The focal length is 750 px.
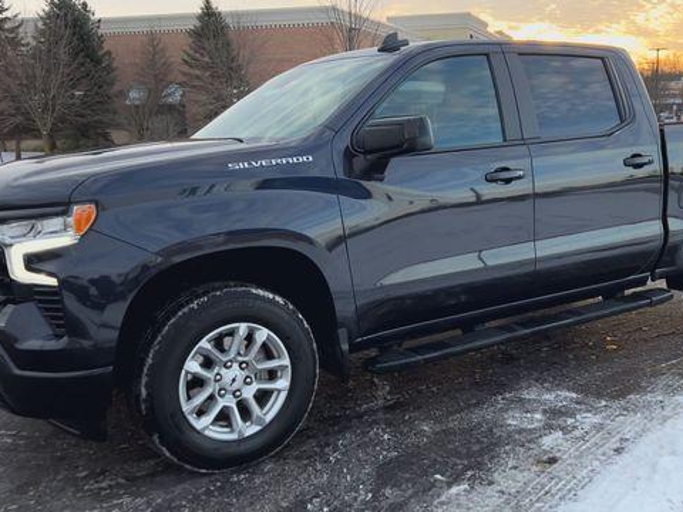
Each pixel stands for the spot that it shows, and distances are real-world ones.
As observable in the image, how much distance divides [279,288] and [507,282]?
127 centimetres

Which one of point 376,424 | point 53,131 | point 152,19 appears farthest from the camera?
point 152,19

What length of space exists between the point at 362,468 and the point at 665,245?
103 inches

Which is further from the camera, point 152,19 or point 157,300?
point 152,19

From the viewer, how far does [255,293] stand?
3417mm

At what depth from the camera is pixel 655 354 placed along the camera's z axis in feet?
15.8

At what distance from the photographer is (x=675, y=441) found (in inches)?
136

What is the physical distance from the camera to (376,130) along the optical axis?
11.6 feet

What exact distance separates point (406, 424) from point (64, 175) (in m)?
2.06

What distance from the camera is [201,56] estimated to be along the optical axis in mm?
45685

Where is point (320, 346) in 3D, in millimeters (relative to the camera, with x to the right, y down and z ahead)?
(-106, 470, 3897)

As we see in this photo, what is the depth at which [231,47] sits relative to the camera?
43719 millimetres

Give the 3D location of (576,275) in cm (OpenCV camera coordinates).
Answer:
(140, 11, 438)

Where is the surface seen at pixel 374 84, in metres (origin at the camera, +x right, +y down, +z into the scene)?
(0.17, -0.88, 3.85)

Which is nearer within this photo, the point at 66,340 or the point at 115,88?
the point at 66,340

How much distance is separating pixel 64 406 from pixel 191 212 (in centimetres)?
96

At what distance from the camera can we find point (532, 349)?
5.13 m

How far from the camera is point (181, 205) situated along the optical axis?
3232 millimetres

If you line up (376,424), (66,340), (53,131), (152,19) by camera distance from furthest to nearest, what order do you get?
(152,19) → (53,131) → (376,424) → (66,340)

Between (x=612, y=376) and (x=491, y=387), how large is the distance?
0.77 m

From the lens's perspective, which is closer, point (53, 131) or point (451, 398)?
point (451, 398)

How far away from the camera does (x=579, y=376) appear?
4490 millimetres

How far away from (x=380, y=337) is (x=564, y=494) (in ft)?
3.95
